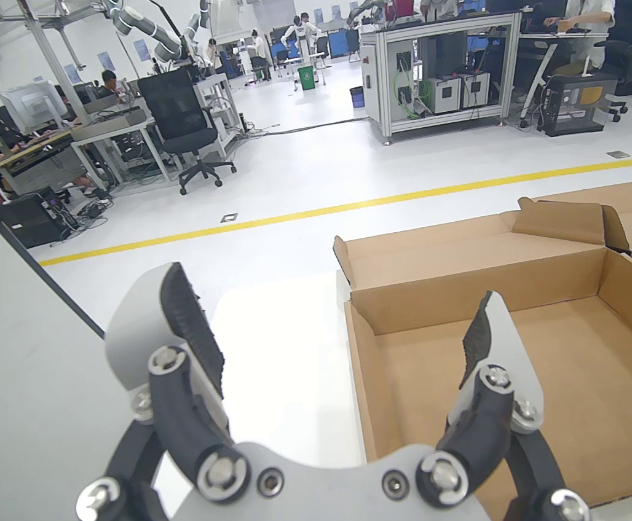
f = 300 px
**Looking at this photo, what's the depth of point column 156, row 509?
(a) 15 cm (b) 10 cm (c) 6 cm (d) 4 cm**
c

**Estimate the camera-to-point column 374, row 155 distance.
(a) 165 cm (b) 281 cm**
b

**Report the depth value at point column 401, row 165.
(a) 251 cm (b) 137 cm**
a

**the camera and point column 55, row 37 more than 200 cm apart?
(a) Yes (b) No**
a

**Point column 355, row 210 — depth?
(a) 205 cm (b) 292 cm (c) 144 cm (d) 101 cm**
a

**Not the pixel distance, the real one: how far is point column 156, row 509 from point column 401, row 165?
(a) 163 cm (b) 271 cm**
b

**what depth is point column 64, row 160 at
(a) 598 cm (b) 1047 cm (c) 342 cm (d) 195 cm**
c

